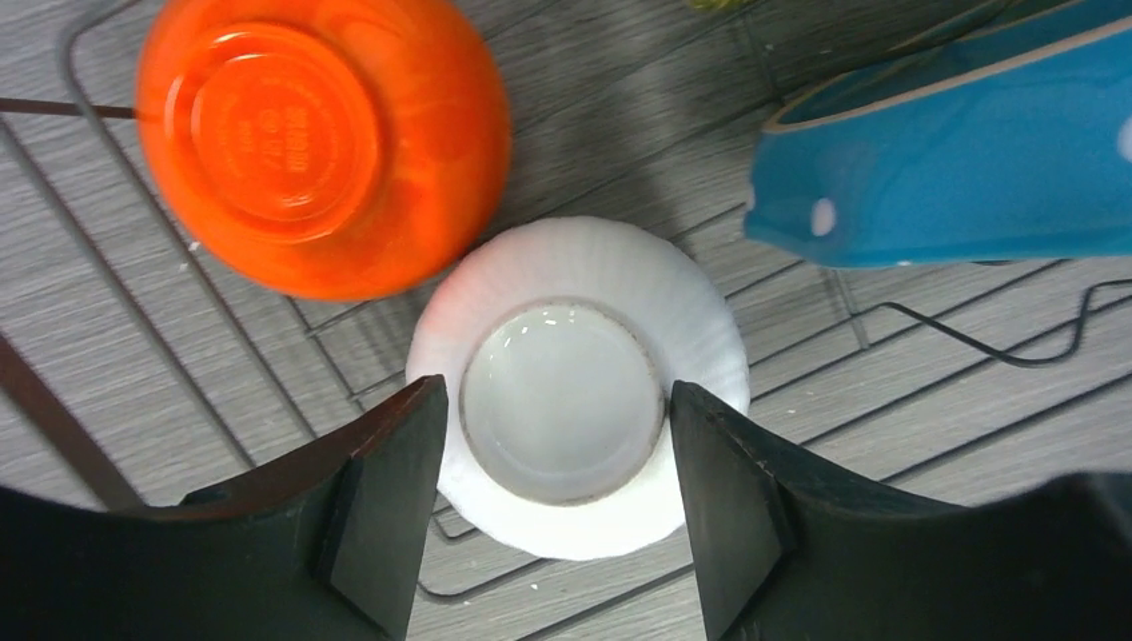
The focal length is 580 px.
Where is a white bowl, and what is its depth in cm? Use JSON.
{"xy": [576, 317], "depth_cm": 14.1}
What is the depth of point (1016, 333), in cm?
25.2
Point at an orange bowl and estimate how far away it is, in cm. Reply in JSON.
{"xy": [323, 123], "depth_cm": 14.0}
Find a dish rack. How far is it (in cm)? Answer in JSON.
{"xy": [859, 317], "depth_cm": 24.7}
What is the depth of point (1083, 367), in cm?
25.8
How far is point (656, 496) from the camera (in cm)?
15.4
